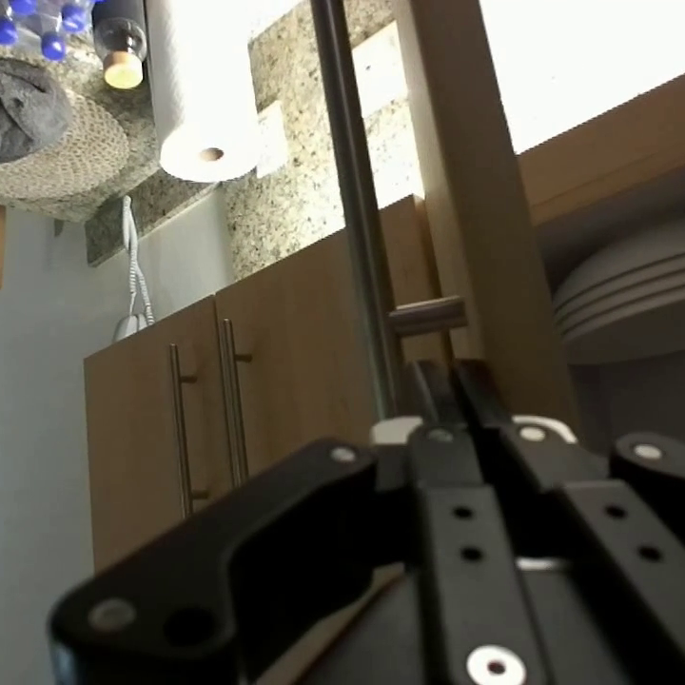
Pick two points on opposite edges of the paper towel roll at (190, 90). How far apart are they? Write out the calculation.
True span ≈ 15.1 cm
Edge pixels: (151, 94), (252, 84)
Span in the image = sqrt((252 - 151)^2 + (94 - 84)^2) = 101 px
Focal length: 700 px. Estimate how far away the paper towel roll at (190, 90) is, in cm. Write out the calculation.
Depth = focal length * true span / span in the image = 700 * 15.1 / 101 = 104.7 cm
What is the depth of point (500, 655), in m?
0.071
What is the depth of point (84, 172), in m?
1.337
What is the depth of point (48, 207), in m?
1.466
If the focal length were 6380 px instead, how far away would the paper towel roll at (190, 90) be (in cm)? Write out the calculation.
Depth = focal length * true span / span in the image = 6380 * 15.1 / 101 = 953.8 cm
